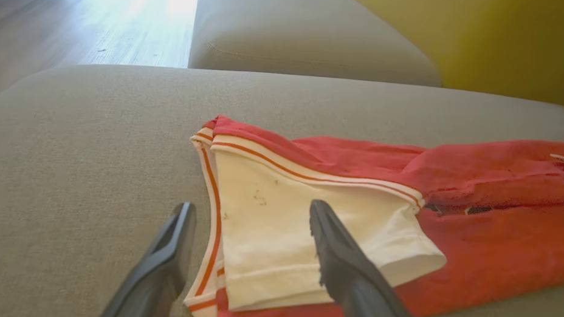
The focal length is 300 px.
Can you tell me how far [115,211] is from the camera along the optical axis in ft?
0.65

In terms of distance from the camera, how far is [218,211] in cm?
21.1

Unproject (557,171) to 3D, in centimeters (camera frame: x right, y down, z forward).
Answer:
(25.3, 1.2, 29.0)

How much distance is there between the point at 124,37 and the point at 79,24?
0.944 feet

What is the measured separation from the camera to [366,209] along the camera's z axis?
210 millimetres

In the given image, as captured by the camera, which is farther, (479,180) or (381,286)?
(479,180)

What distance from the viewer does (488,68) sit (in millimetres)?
698

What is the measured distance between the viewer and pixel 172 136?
0.902 feet

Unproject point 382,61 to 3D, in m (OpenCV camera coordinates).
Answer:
(0.214, -0.208, 0.680)

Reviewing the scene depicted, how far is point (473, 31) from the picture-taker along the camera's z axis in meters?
0.71

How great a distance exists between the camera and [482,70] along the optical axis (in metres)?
0.70

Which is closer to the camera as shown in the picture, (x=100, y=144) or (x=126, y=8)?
(x=100, y=144)

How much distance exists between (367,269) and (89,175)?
8.98 inches

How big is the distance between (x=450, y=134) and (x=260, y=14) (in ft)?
1.78

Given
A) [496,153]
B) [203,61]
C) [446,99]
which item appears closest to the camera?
[496,153]

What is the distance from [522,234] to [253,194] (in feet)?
0.70

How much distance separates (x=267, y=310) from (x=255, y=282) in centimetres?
1.6

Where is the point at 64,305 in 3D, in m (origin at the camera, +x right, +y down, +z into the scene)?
(-0.123, 0.083, 0.148)

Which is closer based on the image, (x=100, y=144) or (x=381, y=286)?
(x=381, y=286)

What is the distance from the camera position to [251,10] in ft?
2.48

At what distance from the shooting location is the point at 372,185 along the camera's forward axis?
8.48 inches

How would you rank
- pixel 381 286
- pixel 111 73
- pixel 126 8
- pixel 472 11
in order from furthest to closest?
pixel 126 8 → pixel 472 11 → pixel 111 73 → pixel 381 286

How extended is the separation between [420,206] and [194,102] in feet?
0.81
